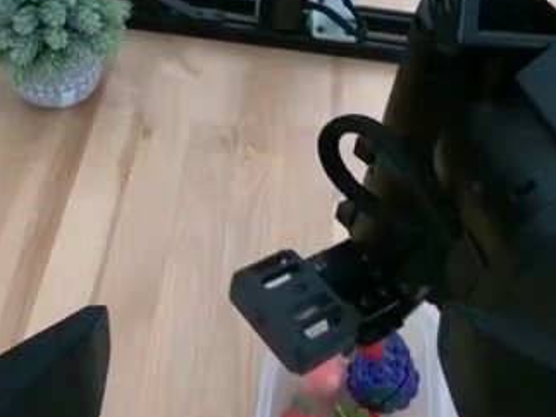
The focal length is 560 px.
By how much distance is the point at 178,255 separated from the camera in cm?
46.0

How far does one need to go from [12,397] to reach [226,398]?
0.351 meters

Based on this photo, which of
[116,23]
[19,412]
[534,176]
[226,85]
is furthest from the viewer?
[226,85]

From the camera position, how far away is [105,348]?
99mm

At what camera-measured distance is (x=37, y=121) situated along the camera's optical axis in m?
0.523

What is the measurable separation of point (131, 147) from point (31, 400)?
1.553ft

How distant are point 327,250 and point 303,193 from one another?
0.246 meters

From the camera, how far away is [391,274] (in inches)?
10.26

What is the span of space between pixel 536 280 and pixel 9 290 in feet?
1.257

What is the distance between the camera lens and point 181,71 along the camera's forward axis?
595mm

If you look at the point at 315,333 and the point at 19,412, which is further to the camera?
the point at 315,333

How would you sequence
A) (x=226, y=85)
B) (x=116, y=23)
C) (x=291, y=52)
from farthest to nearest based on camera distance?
(x=291, y=52)
(x=226, y=85)
(x=116, y=23)

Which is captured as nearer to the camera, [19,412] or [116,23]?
[19,412]

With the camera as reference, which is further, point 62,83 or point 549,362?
point 62,83

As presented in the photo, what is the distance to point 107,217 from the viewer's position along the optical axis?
18.52 inches

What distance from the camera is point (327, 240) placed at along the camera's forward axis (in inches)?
19.41

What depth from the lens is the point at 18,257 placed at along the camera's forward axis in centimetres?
43.3

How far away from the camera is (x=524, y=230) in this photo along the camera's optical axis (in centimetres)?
15.2

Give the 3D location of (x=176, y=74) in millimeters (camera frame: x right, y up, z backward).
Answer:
(-109, 141, -592)

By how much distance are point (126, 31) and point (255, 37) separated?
14.5 cm

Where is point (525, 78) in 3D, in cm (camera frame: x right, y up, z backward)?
(7.1, 3.7, -17.0)

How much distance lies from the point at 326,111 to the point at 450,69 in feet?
1.310

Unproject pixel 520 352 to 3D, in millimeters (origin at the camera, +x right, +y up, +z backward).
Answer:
(35, -21, -85)
